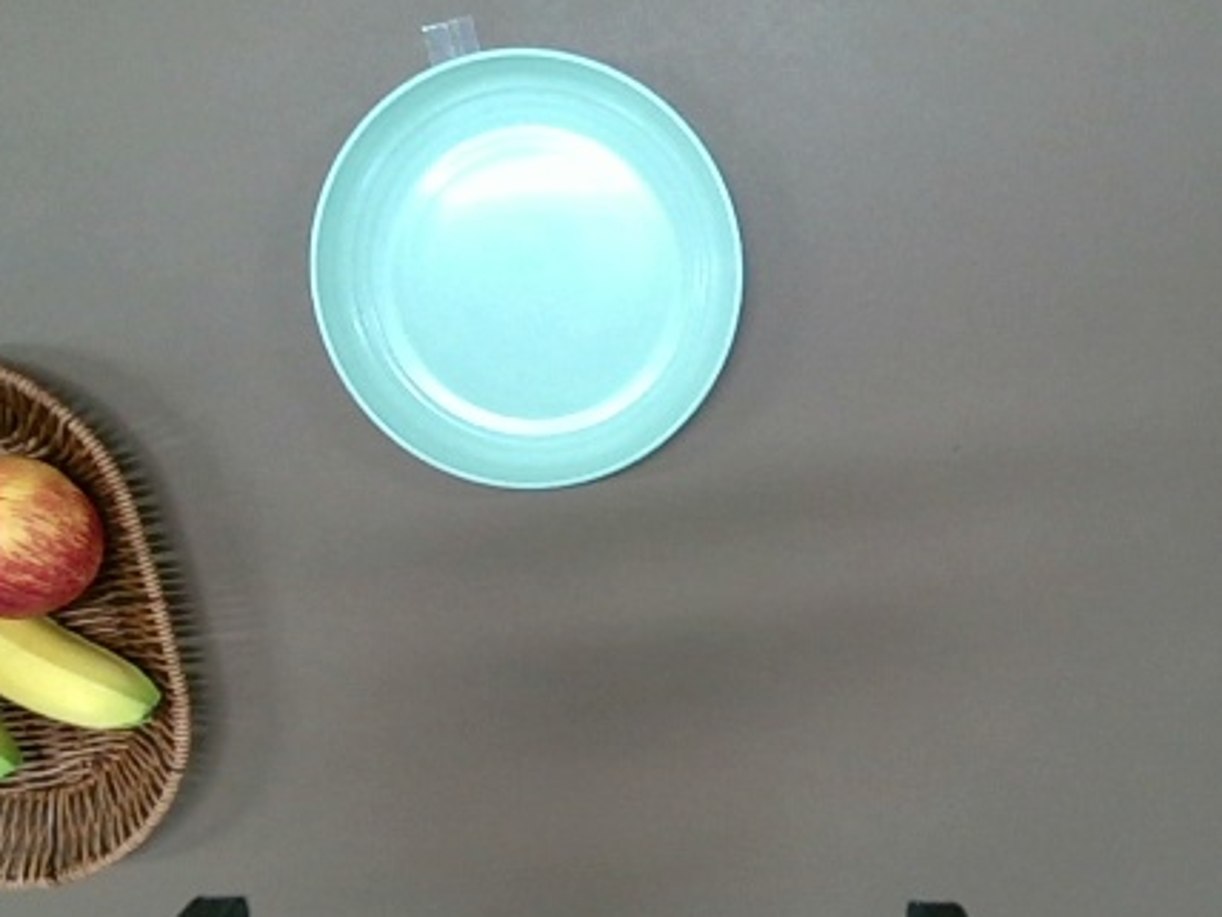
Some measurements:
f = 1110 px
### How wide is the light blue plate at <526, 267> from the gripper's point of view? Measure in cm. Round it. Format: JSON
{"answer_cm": 20}

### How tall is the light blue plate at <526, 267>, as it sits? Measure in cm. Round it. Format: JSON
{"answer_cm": 2}

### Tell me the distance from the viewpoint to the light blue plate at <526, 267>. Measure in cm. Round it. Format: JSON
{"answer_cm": 52}

